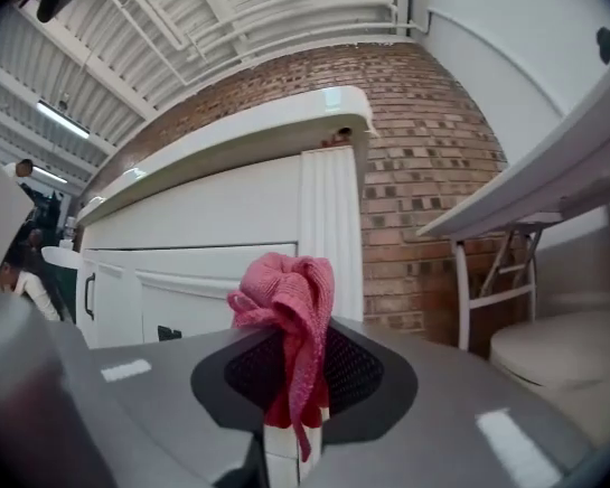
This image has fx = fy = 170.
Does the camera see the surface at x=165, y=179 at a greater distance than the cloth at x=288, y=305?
yes

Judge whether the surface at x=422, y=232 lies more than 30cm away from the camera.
yes

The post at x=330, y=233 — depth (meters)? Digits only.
0.135

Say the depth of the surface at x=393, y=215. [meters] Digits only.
0.588

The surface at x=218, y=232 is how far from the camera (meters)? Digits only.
0.171

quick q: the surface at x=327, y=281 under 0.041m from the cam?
no

